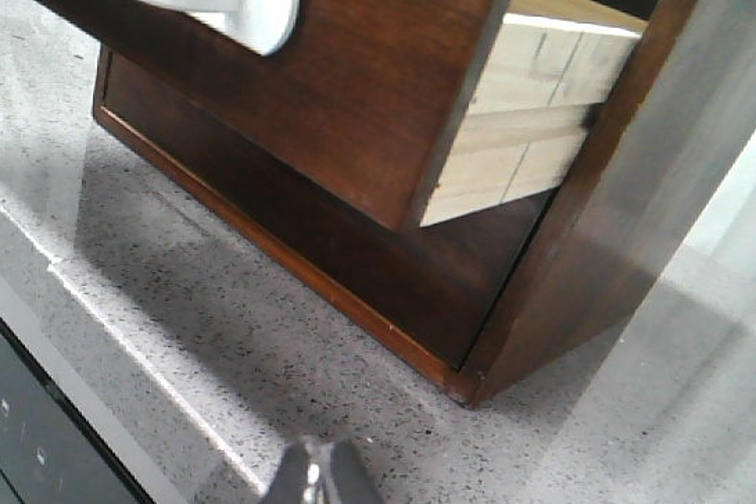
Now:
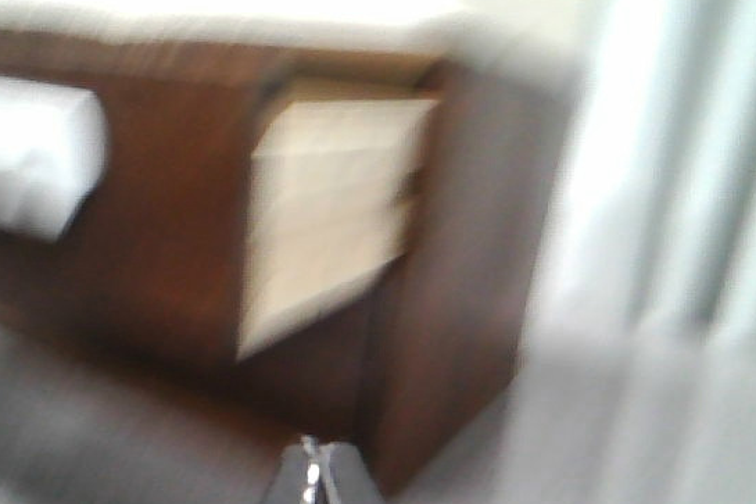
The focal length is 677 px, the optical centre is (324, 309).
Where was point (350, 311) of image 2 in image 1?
[497, 218]
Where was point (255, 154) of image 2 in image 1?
[487, 39]
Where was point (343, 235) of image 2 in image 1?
[531, 143]
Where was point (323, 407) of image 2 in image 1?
[437, 304]
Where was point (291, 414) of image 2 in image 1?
[402, 300]
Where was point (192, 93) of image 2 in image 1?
out of view
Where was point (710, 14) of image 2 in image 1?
out of view
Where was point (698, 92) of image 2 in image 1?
out of view
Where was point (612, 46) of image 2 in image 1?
out of view
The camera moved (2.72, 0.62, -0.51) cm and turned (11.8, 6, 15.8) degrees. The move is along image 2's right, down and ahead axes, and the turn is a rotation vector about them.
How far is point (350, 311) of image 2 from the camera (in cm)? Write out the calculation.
Match in image 1: (497, 218)
Lens distortion: small
Corrected for the turn = (497, 218) rotated by (-11.8, -6, -15.8) degrees = (411, 324)
Shift in x = 411 - 350 = 61 px
Pixels from centre = 411 - 324 = 87 px
Depth = (focal length × move right - pixels from centre × move ahead) / shift = (677 × 2.72 - 87 × (-0.51)) / 61 = (1841.44 - (-44.37)) / 61 = 1885.81 / 61 = 30.9 cm
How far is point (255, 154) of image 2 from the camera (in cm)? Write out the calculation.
Match in image 1: (487, 39)
Lens distortion: small
Corrected for the turn = (487, 39) rotated by (-11.8, -6, -15.8) degrees = (352, 170)
Shift in x = 352 - 255 = 97 px
Pixels from centre = 352 - 324 = 28 px
Depth = (focal length × move right - pixels from centre × move ahead) / shift = (677 × 2.72 - 28 × (-0.51)) / 97 = (1841.44 - (-14.28)) / 97 = 1855.72 / 97 = 19.1 cm
